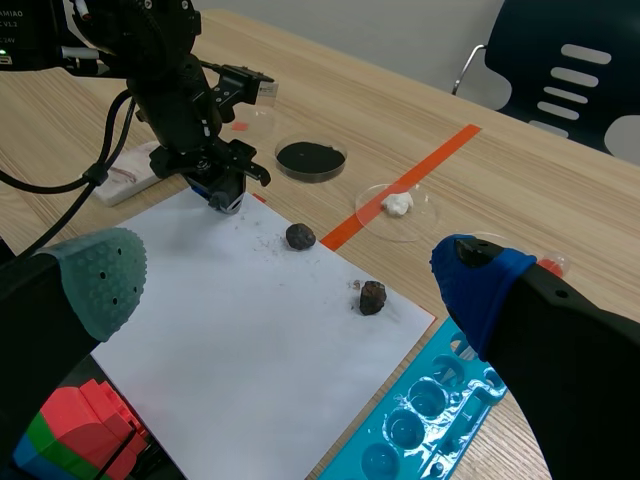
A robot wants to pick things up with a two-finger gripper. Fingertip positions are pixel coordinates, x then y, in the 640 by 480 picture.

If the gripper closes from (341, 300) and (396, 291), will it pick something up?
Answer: Yes

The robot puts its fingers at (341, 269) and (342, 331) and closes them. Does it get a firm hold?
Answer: No

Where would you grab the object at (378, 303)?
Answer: [[348, 294], [396, 306]]

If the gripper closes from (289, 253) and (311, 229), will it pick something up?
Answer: Yes

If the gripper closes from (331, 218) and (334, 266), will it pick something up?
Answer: No

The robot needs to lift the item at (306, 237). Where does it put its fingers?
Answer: [[298, 263], [302, 220]]

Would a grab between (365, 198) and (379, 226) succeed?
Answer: No

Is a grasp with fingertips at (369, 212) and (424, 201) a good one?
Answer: Yes

